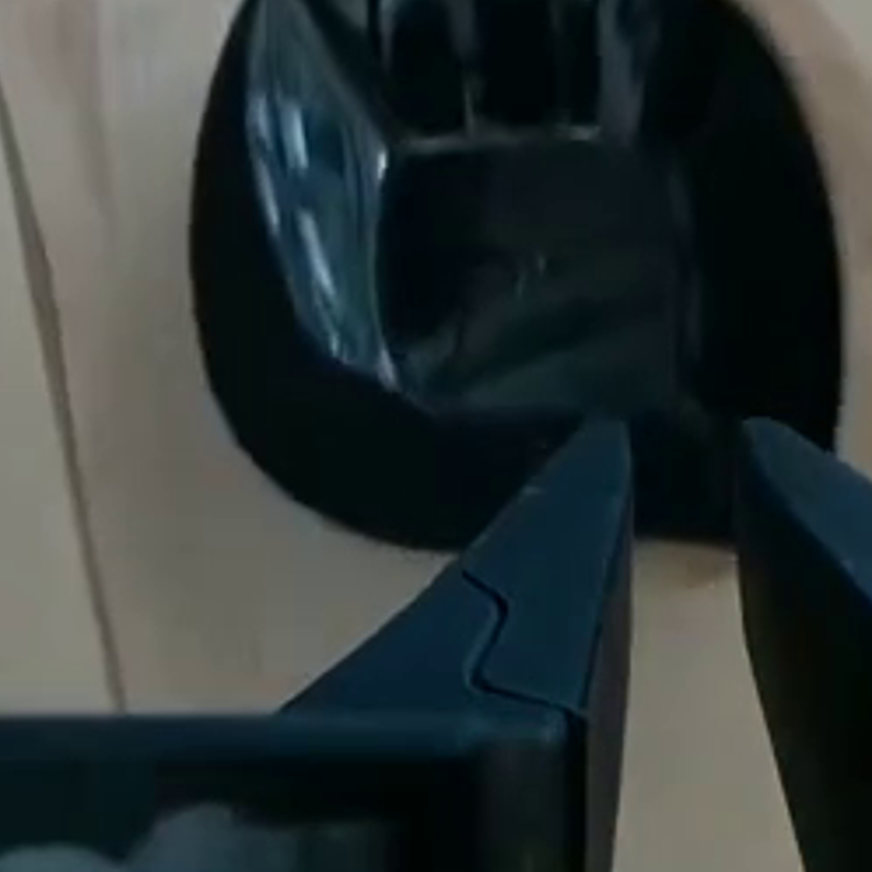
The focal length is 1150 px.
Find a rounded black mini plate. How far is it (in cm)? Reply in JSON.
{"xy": [513, 229], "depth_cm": 16.3}
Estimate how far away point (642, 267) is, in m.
0.16
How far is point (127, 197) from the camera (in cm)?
18.4
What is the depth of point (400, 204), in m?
0.17
